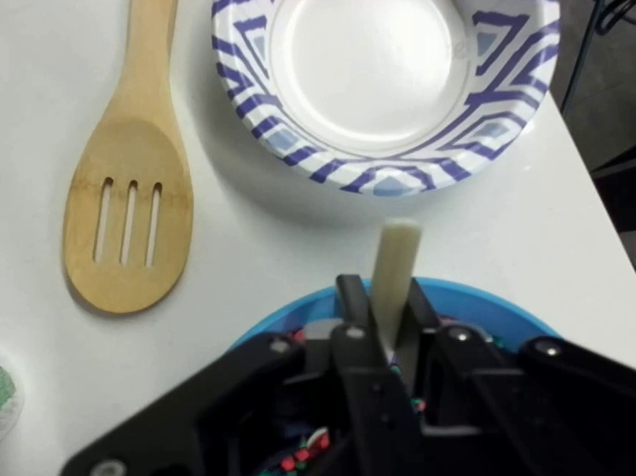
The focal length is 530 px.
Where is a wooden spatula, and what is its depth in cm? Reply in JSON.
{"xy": [129, 154], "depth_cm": 25.4}
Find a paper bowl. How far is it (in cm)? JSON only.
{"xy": [372, 80], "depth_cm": 25.9}
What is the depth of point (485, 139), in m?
0.23
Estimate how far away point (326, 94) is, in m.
0.26
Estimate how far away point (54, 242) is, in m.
0.26
